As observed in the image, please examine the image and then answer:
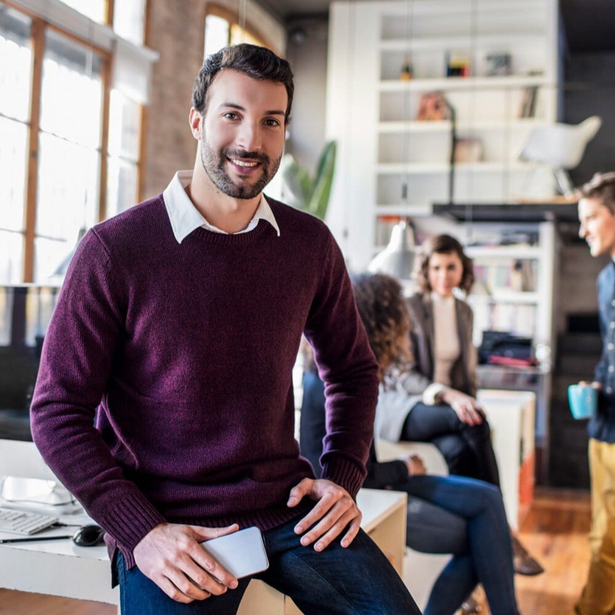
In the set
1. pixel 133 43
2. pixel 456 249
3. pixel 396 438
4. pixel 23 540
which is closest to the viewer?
pixel 23 540

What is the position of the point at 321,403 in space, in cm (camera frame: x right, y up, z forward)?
(4, -25, 221)

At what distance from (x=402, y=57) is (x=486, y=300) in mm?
2789

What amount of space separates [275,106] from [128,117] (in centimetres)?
540

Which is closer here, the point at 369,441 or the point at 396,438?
the point at 369,441

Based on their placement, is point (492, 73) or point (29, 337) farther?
point (492, 73)

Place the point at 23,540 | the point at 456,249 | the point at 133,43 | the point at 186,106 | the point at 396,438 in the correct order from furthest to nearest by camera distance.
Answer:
the point at 186,106 > the point at 133,43 > the point at 456,249 > the point at 396,438 > the point at 23,540

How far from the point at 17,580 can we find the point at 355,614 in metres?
0.64

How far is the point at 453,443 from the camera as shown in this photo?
3.13m

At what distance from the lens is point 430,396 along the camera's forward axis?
3217 mm

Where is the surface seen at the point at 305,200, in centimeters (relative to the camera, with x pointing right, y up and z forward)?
(-2, 99, 793)

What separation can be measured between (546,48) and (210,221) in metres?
7.13

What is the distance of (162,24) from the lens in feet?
22.4

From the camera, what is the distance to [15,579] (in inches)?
62.1

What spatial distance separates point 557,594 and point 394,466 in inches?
65.6

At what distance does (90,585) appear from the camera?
1.53 meters

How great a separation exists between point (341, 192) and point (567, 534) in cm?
438

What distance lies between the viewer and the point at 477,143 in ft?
26.7

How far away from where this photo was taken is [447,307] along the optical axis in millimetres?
3762

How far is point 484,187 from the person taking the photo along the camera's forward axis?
8.38m

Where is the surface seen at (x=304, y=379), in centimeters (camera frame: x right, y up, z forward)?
(-1, -20, 233)

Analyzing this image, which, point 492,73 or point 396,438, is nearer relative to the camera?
point 396,438

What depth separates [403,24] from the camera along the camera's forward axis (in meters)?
8.52
